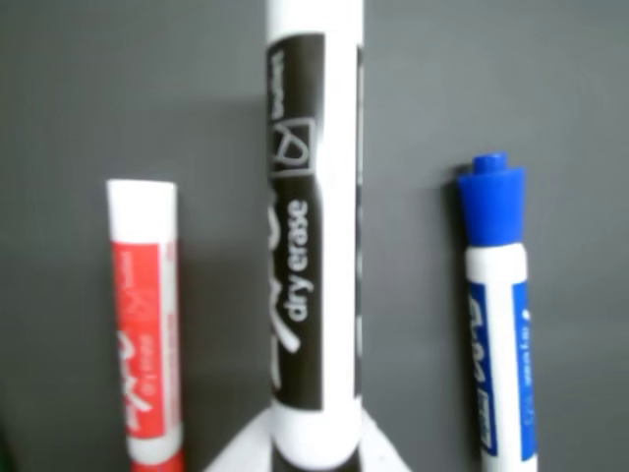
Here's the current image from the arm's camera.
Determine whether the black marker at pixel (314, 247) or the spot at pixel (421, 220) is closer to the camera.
the black marker at pixel (314, 247)

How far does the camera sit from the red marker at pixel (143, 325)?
about 10.5 centimetres

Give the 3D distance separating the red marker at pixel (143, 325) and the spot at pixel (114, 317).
about 2.7 centimetres

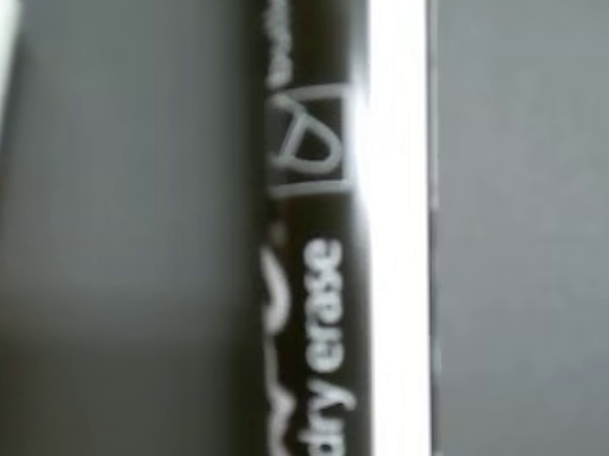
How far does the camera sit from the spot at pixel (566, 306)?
about 8.0 centimetres

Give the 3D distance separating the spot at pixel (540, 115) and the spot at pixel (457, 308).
about 2.6 centimetres

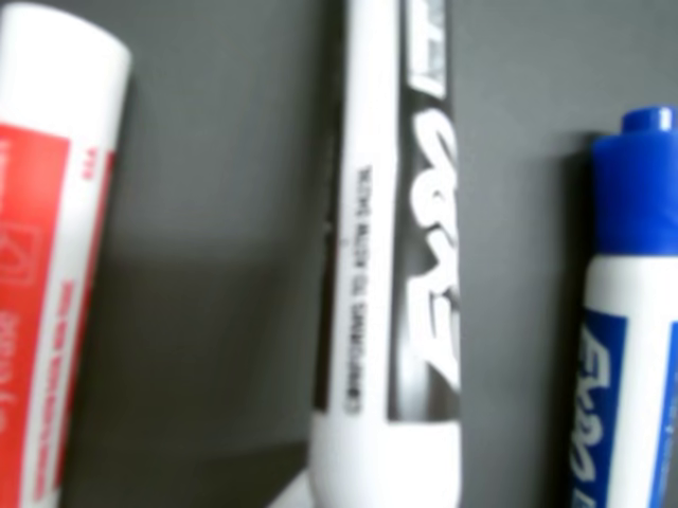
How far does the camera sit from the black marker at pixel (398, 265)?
about 4.6 centimetres

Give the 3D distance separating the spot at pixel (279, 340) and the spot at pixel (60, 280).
about 4.1 centimetres

